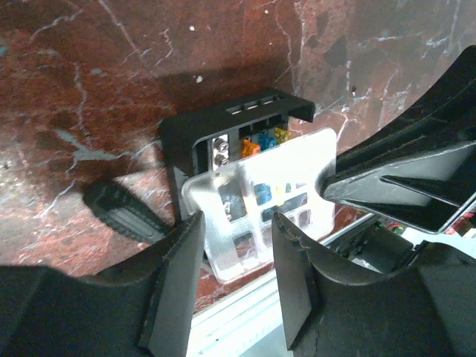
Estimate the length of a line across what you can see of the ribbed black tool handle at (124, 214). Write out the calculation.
Physical size ≈ 1.9 cm
Edges: (113, 230), (136, 199)
Size in the image = √((136 - 113)² + (230 - 199)²) = 39 px
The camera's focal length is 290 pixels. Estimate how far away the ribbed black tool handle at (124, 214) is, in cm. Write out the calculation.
Depth = focal length × physical size / size in the image = 290 × 1.9 / 39 = 14.1 cm
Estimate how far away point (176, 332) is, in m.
0.09
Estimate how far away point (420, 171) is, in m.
0.16
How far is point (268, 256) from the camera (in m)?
0.18
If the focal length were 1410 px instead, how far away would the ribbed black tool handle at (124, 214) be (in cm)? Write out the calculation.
Depth = focal length × physical size / size in the image = 1410 × 1.9 / 39 = 68.7 cm
